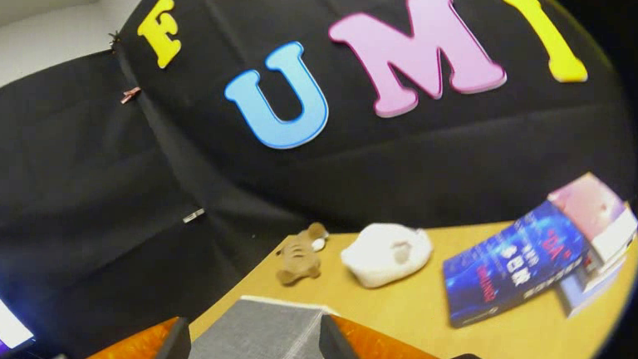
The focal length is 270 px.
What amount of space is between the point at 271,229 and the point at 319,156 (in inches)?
17.99

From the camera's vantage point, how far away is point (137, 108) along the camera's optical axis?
1114mm

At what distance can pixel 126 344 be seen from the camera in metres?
0.077

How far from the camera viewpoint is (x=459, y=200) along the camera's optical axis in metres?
0.676

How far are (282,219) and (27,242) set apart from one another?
105.7 centimetres

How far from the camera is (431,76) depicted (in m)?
0.574

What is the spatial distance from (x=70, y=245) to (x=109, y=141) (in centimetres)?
56.8

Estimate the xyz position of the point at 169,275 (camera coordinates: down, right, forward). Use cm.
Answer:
(45.2, -60.7, 93.3)

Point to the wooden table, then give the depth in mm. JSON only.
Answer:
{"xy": [464, 332], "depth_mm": 340}

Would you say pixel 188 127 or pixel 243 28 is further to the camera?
pixel 188 127

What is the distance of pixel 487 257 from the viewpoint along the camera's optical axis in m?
0.421

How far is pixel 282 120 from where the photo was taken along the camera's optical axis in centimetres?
82.3

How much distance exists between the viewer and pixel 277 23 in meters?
0.669

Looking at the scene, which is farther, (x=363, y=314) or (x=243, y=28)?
(x=243, y=28)

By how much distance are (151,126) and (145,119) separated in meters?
0.066

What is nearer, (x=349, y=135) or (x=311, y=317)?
(x=311, y=317)

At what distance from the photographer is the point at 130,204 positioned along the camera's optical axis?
3.070 ft

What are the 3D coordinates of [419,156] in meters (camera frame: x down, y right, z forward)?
(-0.073, 0.266, 0.687)
